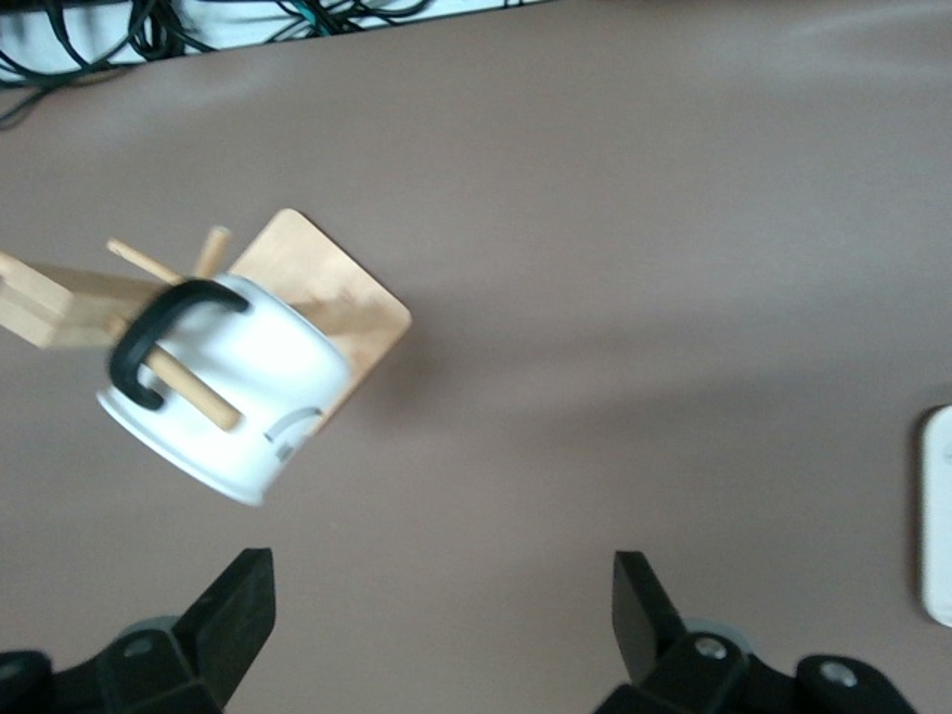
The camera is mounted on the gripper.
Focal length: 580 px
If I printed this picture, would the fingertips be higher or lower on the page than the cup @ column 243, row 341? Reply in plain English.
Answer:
The fingertips are lower in the picture.
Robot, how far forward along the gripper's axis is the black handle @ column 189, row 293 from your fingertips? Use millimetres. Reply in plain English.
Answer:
The approach depth from the fingertips to the black handle @ column 189, row 293 is about 79 millimetres.
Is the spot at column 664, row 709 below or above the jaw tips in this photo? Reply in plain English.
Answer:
In the photo, the spot at column 664, row 709 is below the jaw tips.
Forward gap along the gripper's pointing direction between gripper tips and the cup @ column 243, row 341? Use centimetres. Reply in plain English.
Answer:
The approach depth from the fingertips to the cup @ column 243, row 341 is about 10.5 centimetres.
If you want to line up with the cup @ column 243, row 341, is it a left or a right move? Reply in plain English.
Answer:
To center on the cup @ column 243, row 341, the arm must translate left.
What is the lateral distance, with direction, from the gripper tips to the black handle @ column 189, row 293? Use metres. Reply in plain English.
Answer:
For the fingers to line up with the black handle @ column 189, row 293, the hand should shift 0.110 metres to the left.
